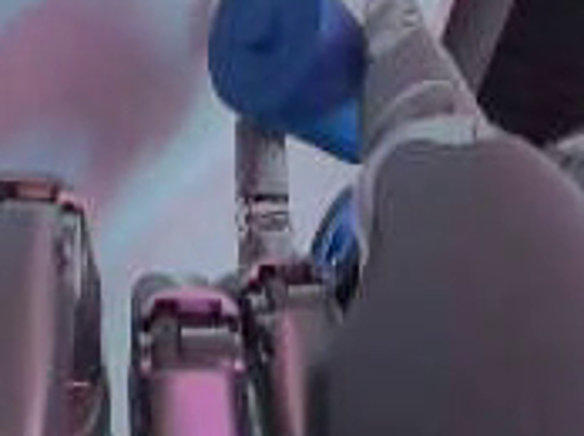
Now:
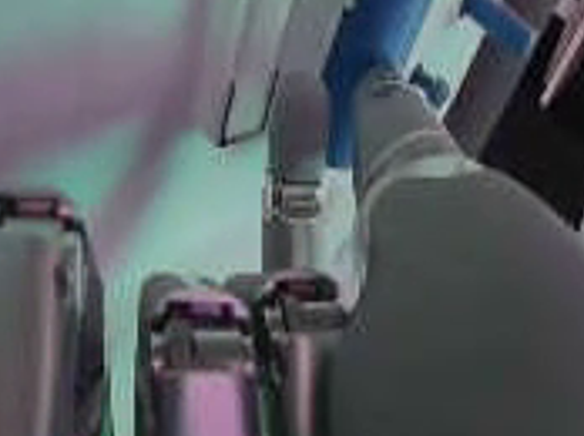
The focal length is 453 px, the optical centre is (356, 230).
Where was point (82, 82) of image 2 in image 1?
[116, 28]
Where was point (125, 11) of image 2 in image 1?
out of view
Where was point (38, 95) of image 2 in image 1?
[82, 47]
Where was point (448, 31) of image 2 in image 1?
out of view
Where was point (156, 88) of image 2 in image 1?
[178, 21]
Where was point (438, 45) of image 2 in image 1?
out of view
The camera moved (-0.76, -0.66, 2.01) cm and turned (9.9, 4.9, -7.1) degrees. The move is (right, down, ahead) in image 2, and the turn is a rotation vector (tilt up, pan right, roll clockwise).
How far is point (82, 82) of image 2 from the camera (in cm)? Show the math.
Same point in image 1: (116, 28)
Lens distortion: too large to triangulate
Estimated depth ≈ 8.9 cm
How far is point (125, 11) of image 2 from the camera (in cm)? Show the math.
Same point in image 1: out of view, so can't triangulate
Estimated depth ≈ 8.9 cm
